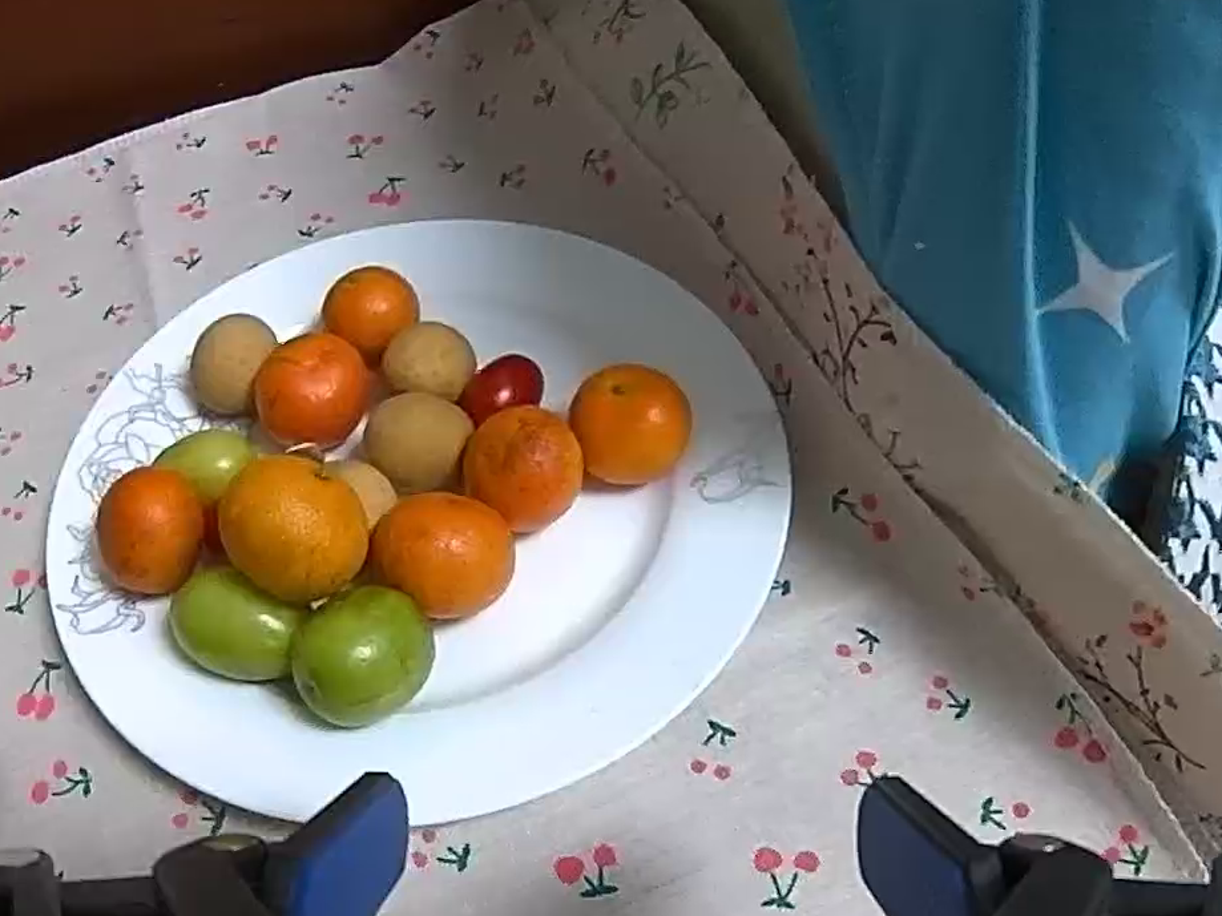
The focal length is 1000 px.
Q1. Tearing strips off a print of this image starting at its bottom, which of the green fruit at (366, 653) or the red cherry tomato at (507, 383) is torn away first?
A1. The green fruit.

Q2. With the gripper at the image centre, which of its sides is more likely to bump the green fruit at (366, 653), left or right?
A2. Left.

